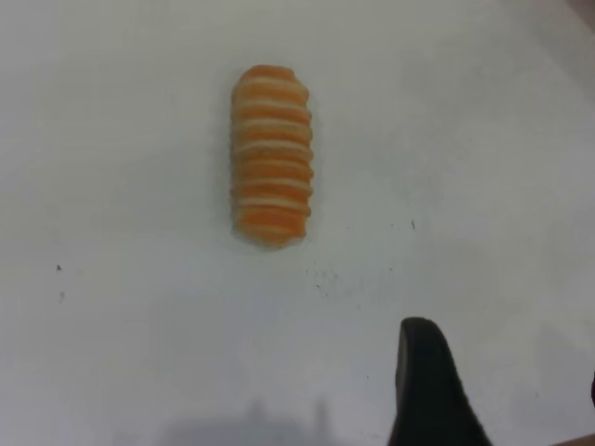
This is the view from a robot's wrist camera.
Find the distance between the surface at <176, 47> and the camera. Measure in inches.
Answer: 18.6
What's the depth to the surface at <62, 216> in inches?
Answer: 16.6
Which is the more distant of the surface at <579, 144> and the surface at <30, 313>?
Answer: surface at <579, 144>
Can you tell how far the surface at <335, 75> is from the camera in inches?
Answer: 18.9
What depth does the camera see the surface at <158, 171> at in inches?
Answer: 17.3
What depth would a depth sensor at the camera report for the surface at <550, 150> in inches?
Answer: 18.7
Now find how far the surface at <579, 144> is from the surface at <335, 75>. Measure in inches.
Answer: 8.3
